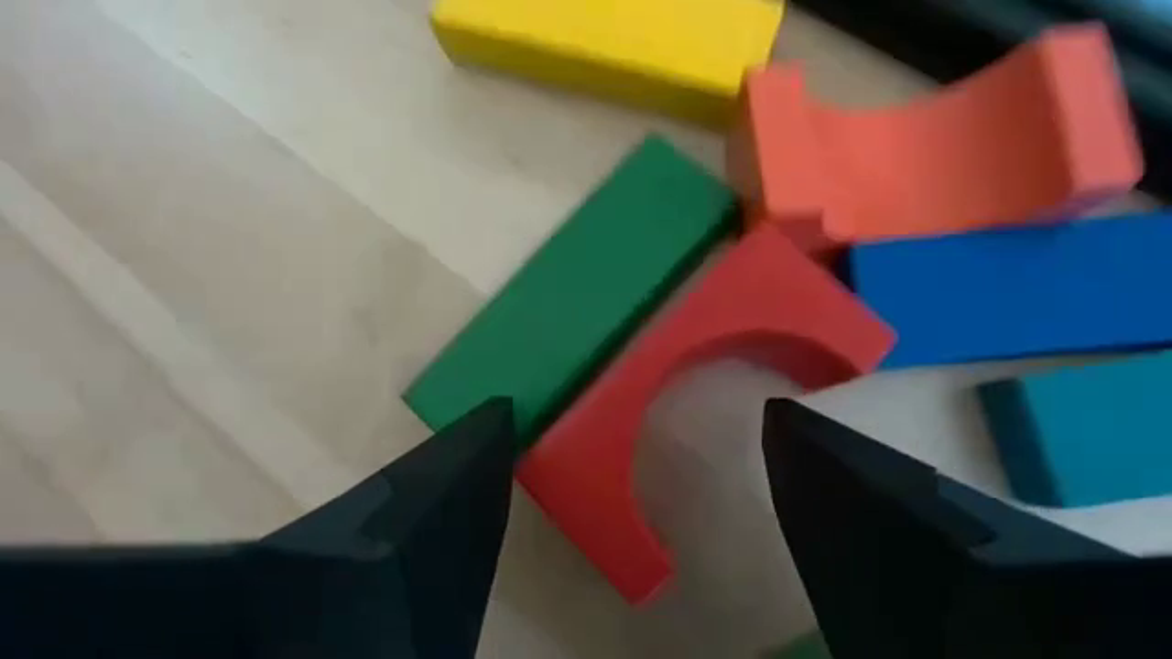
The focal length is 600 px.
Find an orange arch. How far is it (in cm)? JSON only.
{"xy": [934, 136], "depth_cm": 11.6}
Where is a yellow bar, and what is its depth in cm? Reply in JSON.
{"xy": [605, 39], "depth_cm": 13.0}
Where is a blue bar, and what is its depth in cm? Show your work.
Position in the image: (1008, 282)
Opposite edges: (1009, 229), (1020, 358)
Size in the image = √((1020 − 1009)² + (358 − 229)²) = 129 px
Physical size ≈ 2.5 cm
Distance = focal length × physical size / size in the image = 600 × 2.5 / 129 = 11.6 cm
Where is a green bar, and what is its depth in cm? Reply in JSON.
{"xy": [577, 312], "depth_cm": 11.8}
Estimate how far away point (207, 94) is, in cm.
15.9
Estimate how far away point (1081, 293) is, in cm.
11.0
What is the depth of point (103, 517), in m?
0.138
